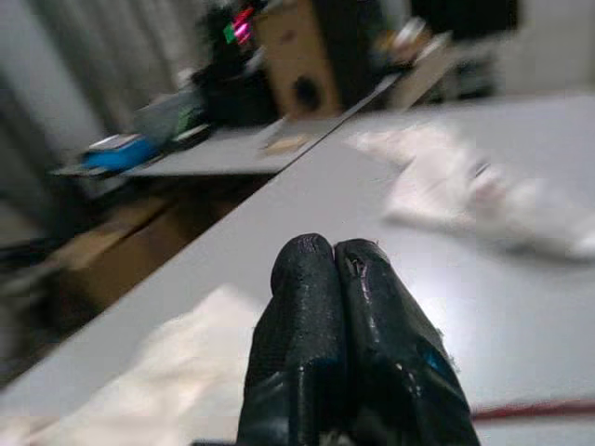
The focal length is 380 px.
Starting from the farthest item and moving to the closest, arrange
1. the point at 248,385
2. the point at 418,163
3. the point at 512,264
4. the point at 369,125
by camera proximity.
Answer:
1. the point at 369,125
2. the point at 418,163
3. the point at 512,264
4. the point at 248,385

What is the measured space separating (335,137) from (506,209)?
573mm

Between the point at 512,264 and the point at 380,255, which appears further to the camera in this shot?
the point at 512,264

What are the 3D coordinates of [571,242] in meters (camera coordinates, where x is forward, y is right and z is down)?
(0.372, 0.270, 0.018)

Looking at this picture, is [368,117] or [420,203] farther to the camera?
[368,117]

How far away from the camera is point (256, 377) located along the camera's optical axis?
0.061 m

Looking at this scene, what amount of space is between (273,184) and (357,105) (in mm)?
457

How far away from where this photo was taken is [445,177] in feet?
1.853

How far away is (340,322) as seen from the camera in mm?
64

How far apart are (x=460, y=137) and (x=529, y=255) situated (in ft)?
1.253

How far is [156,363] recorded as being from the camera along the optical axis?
1.390 feet

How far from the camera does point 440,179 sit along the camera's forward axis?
0.572 m

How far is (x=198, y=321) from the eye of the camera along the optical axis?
47.3 cm

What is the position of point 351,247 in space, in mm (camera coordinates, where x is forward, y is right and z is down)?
(87, 12, 5)

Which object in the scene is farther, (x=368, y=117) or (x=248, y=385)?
(x=368, y=117)

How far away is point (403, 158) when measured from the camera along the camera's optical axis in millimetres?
689

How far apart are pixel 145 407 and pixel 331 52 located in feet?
3.051

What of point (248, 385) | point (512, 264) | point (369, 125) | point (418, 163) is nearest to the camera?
point (248, 385)

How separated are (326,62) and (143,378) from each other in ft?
2.868

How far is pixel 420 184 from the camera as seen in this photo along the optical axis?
0.591m

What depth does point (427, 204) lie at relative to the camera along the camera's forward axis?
0.543m

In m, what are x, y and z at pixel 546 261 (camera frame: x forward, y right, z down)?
(0.396, 0.260, 0.040)

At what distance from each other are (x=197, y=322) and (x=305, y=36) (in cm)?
81.7
